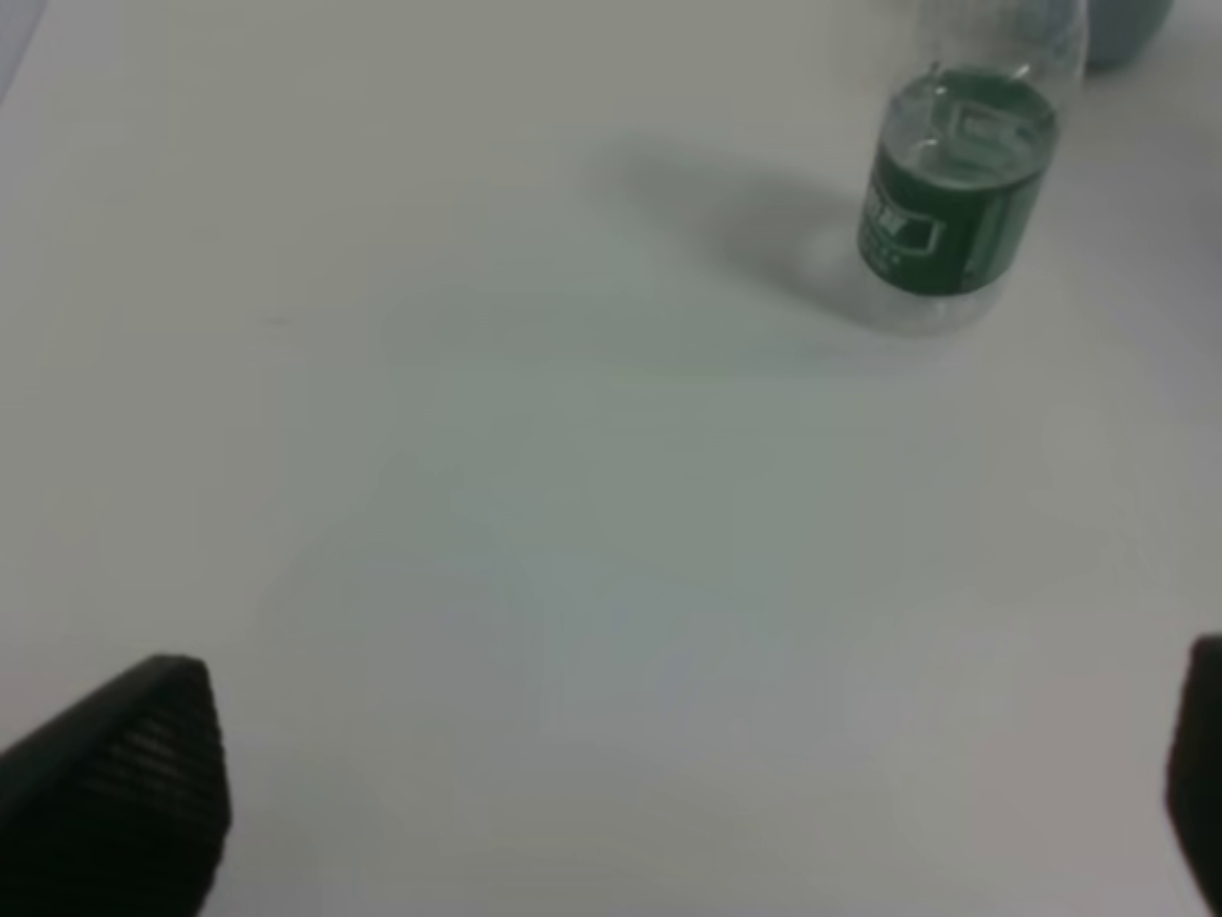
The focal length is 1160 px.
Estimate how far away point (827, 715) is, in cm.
31.6
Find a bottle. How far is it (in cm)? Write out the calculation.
Pixel: (990, 77)
Edges: (881, 132), (1041, 182)
Size in the image = sqrt((1041 - 881)^2 + (182 - 132)^2) = 168 px
Actual size ≈ 5.2 cm
Distance from the camera = focal length * actual size / size in the image = 1160 * 5.2 / 168 = 35.9 cm
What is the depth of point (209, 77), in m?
0.514
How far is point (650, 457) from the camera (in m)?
0.374
